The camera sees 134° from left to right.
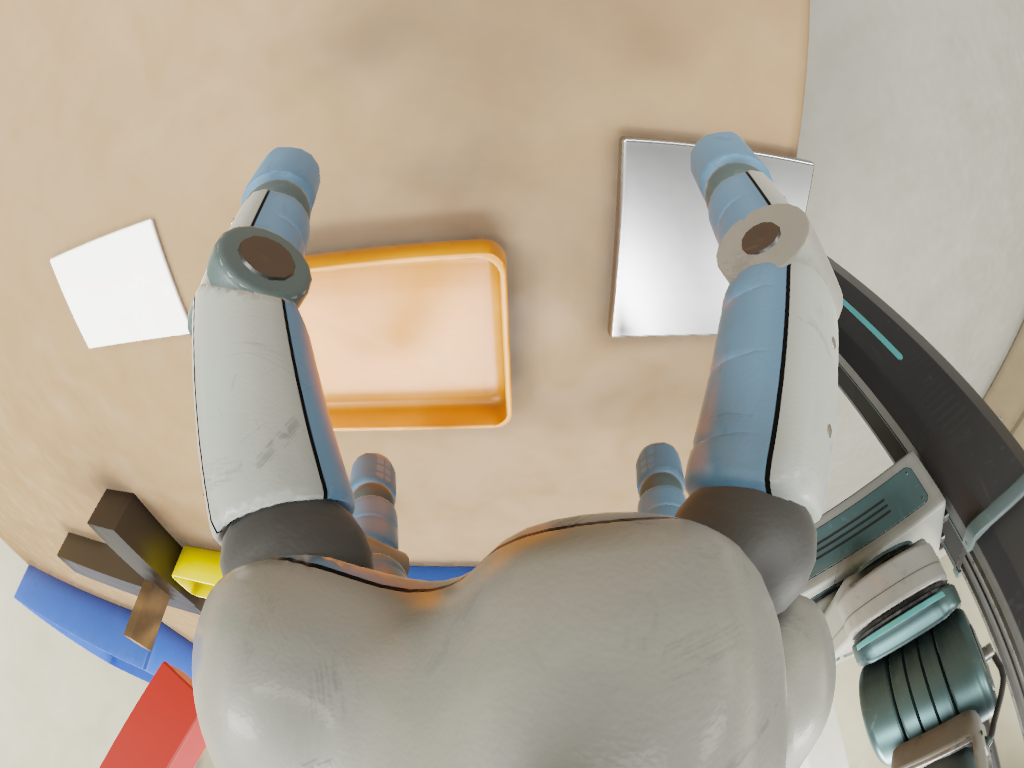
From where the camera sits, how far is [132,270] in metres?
0.183

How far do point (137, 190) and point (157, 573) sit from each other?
1.350 feet

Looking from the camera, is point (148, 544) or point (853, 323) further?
point (853, 323)

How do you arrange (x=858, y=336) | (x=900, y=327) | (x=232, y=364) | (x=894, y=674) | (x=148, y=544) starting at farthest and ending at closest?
(x=858, y=336), (x=900, y=327), (x=148, y=544), (x=894, y=674), (x=232, y=364)

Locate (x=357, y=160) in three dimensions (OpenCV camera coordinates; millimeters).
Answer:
(-67, -97, 165)

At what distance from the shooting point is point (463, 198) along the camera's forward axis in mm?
179

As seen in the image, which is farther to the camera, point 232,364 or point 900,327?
point 900,327

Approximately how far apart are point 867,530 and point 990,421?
0.625 ft

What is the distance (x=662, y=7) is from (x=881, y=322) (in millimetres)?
532

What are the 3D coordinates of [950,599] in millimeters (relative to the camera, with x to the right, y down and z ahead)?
(359, 176, 194)

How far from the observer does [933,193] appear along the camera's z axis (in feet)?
2.742

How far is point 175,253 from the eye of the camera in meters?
0.183

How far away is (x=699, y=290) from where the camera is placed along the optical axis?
0.655 feet

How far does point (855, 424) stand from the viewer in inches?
57.72

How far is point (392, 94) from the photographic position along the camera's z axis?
0.486 ft

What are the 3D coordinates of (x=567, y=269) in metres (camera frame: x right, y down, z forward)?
(0.026, -0.054, 0.202)

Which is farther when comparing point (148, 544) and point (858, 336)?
point (858, 336)

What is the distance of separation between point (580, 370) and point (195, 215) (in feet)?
0.742

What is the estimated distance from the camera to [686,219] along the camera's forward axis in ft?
0.581

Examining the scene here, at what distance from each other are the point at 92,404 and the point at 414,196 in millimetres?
339

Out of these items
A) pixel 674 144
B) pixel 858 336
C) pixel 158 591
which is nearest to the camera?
pixel 674 144

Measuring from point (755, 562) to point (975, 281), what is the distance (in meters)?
2.120

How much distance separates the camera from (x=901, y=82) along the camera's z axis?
25.59 inches
